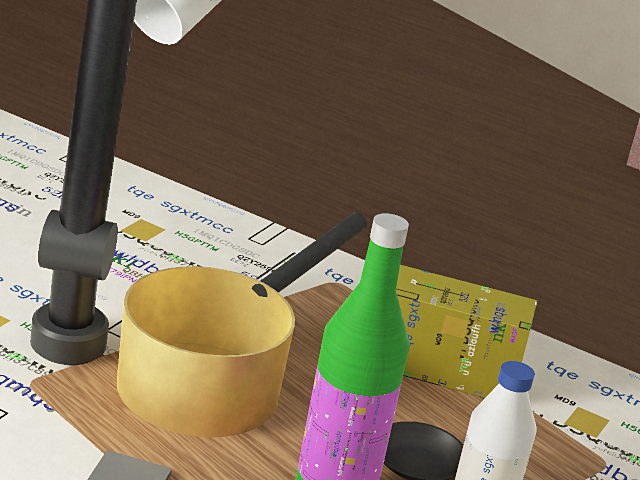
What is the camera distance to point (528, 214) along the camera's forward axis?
3.46 m

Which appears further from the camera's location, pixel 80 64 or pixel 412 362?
pixel 412 362

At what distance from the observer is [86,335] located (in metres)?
1.55

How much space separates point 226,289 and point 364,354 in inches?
12.73

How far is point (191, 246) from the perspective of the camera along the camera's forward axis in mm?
1824

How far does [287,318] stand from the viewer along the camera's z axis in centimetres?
154.8

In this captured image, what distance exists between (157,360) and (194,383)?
41mm

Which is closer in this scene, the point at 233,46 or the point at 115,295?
the point at 115,295

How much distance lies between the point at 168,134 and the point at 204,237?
1706 millimetres

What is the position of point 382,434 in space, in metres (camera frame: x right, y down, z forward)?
(0.055, 0.172, 1.360)

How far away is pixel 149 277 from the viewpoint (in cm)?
155.8

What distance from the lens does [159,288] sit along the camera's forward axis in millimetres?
1577

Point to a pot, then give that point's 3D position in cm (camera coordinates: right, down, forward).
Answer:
(212, 328), at (-11.3, 9.3, 162.1)

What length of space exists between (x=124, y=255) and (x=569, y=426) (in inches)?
21.48

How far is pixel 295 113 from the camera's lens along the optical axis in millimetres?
3752

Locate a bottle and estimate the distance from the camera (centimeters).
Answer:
[501, 429], 133.9 centimeters

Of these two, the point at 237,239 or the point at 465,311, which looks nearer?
the point at 465,311

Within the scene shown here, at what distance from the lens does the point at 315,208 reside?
331.6 centimetres

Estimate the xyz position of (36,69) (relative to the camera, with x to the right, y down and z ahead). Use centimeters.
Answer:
(-68.8, -41.4, 373.1)
